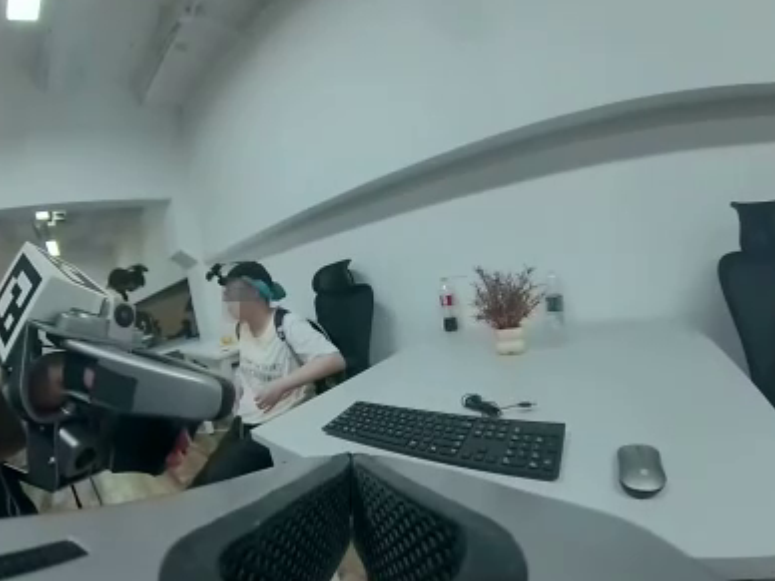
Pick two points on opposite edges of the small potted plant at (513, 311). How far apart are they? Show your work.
True span ≈ 17.2 cm
Edges: (476, 311), (534, 311)
Apparent span = 534 - 476 = 58 px
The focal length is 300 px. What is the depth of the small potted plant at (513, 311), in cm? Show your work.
Depth = focal length * true span / apparent span = 300 * 17.2 / 58 = 89.0 cm
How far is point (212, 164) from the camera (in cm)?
210.9
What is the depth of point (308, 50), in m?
1.319
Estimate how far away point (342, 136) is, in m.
1.318
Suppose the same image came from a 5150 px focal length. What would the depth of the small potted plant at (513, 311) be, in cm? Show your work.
Depth = focal length * true span / apparent span = 5150 * 17.2 / 58 = 1527.2 cm
